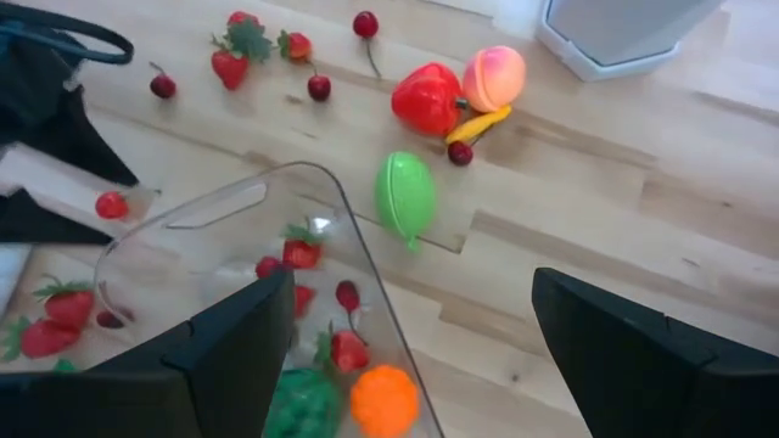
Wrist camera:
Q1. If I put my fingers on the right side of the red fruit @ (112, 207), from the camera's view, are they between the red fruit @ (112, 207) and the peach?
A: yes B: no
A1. A

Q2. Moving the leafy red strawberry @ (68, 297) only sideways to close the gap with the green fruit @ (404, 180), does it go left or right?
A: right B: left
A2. A

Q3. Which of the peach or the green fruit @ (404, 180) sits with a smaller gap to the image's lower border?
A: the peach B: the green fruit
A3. B

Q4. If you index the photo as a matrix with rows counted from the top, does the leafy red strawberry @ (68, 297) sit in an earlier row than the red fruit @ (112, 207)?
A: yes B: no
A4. B

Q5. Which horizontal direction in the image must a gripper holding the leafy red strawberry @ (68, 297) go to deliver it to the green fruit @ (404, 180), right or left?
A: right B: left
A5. A

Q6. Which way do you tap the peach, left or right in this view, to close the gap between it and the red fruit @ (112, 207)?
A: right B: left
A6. B

